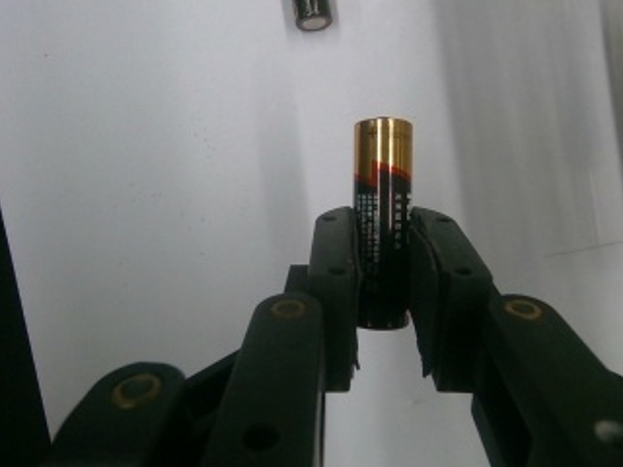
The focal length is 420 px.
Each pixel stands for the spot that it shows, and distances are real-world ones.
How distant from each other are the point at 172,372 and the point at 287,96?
129 mm

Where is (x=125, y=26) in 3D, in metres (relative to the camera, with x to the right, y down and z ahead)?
(-0.072, -0.080, 0.170)

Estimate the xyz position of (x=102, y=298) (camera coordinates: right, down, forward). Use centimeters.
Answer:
(-8.3, 2.6, 17.6)

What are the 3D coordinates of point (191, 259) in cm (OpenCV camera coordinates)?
(-4.7, 1.0, 17.4)

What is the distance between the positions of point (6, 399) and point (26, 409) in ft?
0.049

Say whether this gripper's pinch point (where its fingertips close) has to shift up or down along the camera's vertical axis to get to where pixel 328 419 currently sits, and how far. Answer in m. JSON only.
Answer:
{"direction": "down", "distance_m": 0.070}

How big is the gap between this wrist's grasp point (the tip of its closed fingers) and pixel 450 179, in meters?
0.073

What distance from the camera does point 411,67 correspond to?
6.52 inches

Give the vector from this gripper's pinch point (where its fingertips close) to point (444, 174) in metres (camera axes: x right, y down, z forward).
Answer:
(0.036, -0.031, 0.056)

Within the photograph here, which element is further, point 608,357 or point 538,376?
point 608,357

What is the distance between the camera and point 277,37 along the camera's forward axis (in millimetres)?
167

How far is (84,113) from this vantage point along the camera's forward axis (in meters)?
0.172

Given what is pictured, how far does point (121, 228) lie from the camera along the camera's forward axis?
0.174m

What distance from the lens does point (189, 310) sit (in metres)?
0.175

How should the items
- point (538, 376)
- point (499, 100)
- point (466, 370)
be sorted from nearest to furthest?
1. point (538, 376)
2. point (466, 370)
3. point (499, 100)

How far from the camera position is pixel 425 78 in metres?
0.166

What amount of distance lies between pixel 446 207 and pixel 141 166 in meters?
0.123

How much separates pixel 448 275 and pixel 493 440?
0.091 ft

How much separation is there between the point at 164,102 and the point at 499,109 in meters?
0.133

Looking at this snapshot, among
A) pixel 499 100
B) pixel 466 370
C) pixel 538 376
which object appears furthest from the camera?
pixel 499 100

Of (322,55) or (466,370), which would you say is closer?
(466,370)

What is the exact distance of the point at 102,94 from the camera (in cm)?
17.2

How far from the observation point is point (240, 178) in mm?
171

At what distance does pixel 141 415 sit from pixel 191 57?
14.8 centimetres

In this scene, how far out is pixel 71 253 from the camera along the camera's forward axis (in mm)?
176

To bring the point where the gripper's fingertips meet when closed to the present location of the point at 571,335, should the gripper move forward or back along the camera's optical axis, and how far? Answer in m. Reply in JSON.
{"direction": "back", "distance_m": 0.049}

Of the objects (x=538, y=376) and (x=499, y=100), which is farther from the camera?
(x=499, y=100)
